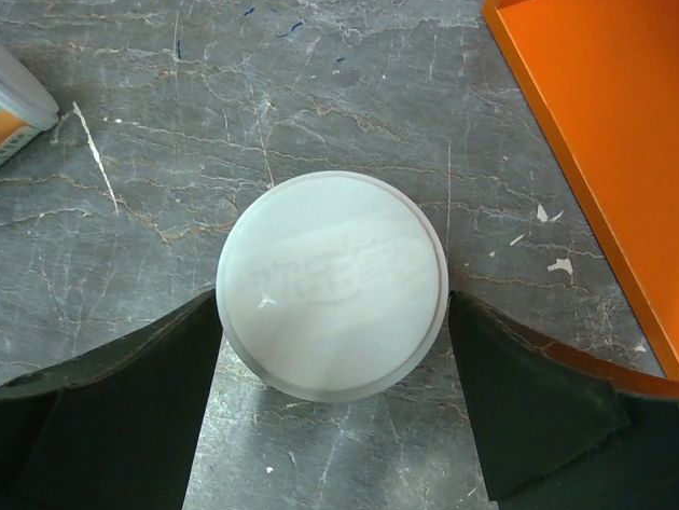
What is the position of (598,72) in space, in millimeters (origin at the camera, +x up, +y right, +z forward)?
(84, 120, 193)

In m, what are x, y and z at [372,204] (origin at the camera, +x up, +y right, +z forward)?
(0.015, 0.009, 0.121)

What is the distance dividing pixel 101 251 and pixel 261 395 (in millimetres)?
103

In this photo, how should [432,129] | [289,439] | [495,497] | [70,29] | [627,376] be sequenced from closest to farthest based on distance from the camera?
[627,376] < [495,497] < [289,439] < [432,129] < [70,29]

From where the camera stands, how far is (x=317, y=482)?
0.568 feet

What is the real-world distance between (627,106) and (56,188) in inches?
10.82

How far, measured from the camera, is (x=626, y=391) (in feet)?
0.215

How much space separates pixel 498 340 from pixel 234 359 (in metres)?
0.121

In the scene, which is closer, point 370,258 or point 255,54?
point 370,258

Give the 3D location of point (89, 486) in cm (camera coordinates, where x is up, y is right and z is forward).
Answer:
(-4.1, -4.4, 7.3)

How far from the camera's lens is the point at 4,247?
0.666ft

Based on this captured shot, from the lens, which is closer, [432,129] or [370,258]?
[370,258]

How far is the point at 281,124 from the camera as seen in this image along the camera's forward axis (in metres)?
0.210

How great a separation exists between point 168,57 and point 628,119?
0.746ft

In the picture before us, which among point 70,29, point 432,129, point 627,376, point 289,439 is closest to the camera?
point 627,376

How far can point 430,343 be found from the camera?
11.4cm

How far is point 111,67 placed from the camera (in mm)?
222

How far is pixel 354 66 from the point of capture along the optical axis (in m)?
0.215

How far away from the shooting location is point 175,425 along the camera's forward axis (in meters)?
0.108

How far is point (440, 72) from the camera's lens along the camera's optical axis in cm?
21.1

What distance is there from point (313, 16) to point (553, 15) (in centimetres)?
11.9

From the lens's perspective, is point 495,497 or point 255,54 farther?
point 255,54

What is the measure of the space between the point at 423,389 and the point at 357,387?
0.077 meters
